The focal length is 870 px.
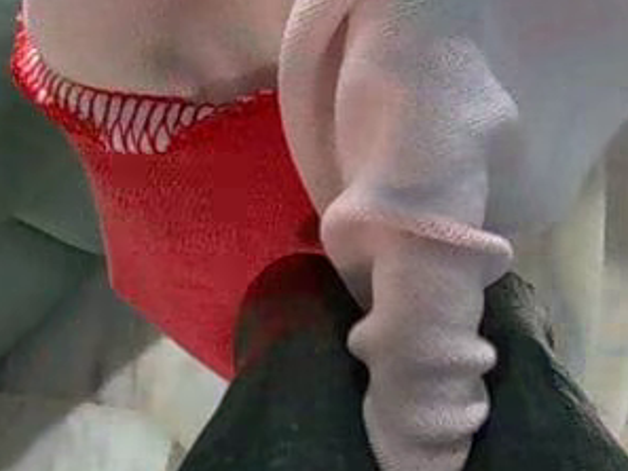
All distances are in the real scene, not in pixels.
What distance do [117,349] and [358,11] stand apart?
0.912 meters

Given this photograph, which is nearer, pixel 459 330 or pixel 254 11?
pixel 459 330

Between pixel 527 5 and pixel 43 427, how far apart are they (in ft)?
3.166

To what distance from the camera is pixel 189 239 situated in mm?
120

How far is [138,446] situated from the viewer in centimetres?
89.6

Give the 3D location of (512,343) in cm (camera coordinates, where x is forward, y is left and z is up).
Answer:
(7.0, -1.6, -0.9)

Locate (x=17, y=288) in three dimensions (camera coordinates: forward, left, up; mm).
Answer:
(827, 286, -51)

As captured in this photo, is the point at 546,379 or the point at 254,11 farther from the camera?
the point at 254,11

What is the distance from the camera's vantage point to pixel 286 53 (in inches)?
2.85

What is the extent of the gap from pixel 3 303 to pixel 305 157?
0.812 meters

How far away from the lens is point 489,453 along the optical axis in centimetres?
6.3

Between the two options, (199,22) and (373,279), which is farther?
(199,22)

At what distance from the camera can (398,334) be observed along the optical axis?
0.066 meters

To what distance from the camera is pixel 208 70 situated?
99 millimetres

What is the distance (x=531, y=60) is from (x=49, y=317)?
96.9cm

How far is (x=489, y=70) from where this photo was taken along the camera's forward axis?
0.219 ft

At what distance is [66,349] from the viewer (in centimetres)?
96.6

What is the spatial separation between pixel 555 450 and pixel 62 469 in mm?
940

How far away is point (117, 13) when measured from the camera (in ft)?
0.310

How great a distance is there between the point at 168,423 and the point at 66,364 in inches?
5.95

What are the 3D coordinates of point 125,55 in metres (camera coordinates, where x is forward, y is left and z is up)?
(0.101, 0.022, 0.021)
